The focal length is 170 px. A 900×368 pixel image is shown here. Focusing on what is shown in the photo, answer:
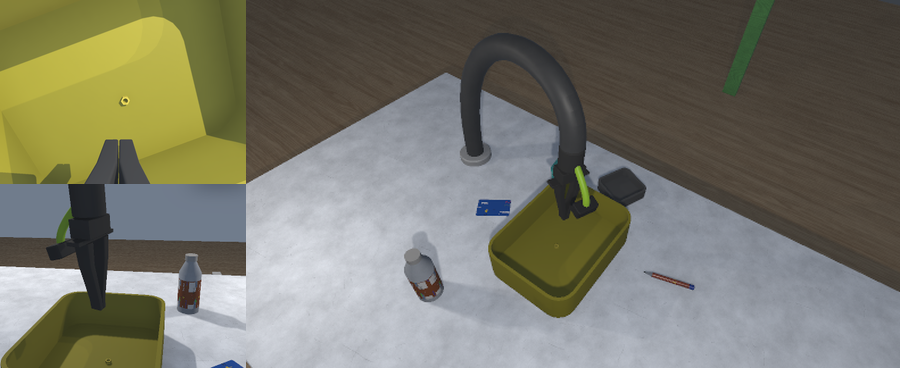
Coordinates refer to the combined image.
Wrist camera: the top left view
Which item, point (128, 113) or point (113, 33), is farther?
point (128, 113)

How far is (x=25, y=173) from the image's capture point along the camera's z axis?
199mm

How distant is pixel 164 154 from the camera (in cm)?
22.6

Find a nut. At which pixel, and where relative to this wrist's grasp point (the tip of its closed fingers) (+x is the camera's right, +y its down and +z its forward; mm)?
(125, 103), offset (5, -22, 112)

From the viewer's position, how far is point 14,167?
187 mm

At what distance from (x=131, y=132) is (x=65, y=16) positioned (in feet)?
0.52

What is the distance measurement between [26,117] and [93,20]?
0.14m

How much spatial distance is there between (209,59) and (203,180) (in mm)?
137

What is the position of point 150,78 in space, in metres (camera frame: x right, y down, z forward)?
(0.033, -0.017, 0.204)

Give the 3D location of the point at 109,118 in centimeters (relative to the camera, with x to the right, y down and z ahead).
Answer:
(-1.7, 3.3, 21.3)

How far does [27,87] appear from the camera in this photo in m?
0.19

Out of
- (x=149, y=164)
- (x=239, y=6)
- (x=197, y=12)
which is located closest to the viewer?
(x=239, y=6)

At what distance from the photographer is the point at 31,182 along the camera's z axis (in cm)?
20.2

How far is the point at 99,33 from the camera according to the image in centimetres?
18.5

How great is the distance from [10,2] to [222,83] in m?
0.24

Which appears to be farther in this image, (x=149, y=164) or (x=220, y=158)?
(x=149, y=164)

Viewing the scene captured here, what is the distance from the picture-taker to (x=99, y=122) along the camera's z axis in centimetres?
21.3

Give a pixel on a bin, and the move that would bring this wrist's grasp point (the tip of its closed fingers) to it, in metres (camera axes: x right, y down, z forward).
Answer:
(111, 60), offset (-0.011, -0.072, 0.101)

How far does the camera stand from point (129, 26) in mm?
186
